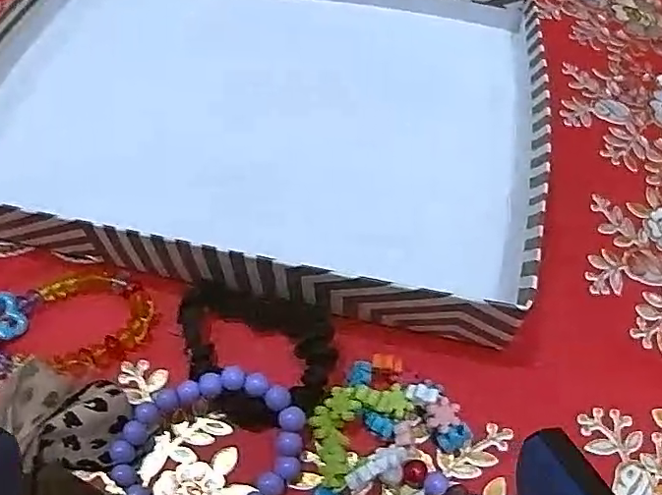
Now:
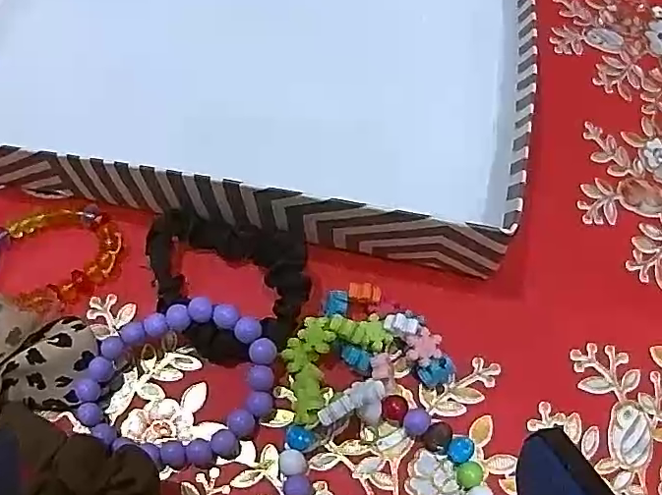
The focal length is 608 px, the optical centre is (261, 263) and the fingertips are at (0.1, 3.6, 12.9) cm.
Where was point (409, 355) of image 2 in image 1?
[429, 422]
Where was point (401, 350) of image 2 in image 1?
[421, 417]
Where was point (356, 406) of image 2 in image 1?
[380, 470]
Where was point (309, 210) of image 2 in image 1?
[336, 286]
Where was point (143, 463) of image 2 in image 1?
out of view
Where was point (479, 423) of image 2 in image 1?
[493, 485]
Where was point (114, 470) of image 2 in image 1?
out of view
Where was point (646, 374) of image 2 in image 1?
[648, 435]
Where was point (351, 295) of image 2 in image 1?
[375, 366]
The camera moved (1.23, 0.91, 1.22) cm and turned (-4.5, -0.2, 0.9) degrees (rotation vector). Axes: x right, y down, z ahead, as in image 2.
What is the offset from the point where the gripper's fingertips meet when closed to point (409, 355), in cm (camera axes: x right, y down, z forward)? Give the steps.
Match in image 1: (429, 422)
Lens distortion: too large to triangulate
Estimated depth: about 19.8 cm
Right of the camera: about 5.0 cm
Down from the camera: about 3.1 cm
Offset = (right, down, depth) - fingertips = (5.0, 3.1, 19.8) - (0.1, 3.6, 12.9) = (4.9, -0.5, 6.9) cm
Between the fingers? no
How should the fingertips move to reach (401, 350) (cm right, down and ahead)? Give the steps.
Match in image 1: (421, 417)
Lens distortion: too large to triangulate
Estimated depth: about 21.3 cm
Right of the camera = (x - centre x) * depth / focal length = (401 - 261) * 21.3 / 608 = 4.9 cm
Down from the camera = (y - centre y) * depth / focal length = (350 - 263) * 21.3 / 608 = 3.0 cm
Offset = (right, down, depth) - fingertips = (4.9, 3.0, 21.3) - (0.1, 3.6, 12.9) = (4.8, -0.6, 8.4) cm
Between the fingers? no
